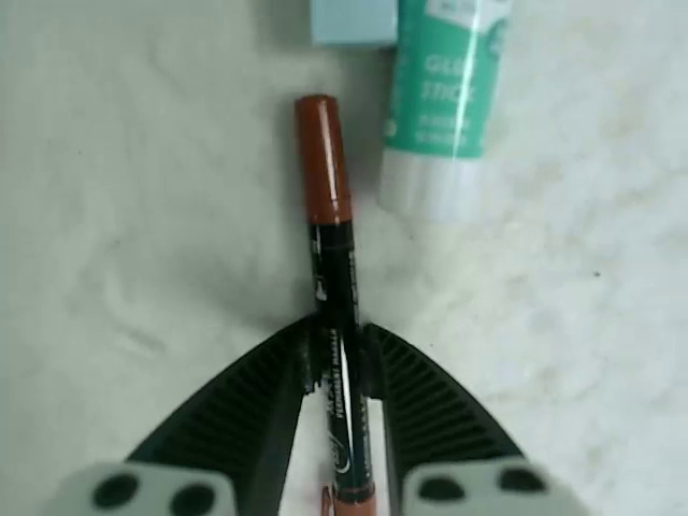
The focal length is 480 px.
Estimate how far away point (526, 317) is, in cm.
13.3
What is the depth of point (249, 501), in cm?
7.8
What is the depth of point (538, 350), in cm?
13.7
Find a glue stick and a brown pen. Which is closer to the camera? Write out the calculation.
Glue stick: at (442, 96), depth ≈ 10.0 cm
Brown pen: at (327, 205), depth ≈ 12.0 cm
Compare the depths: 10.0 < 12.0
Closer to the camera: glue stick
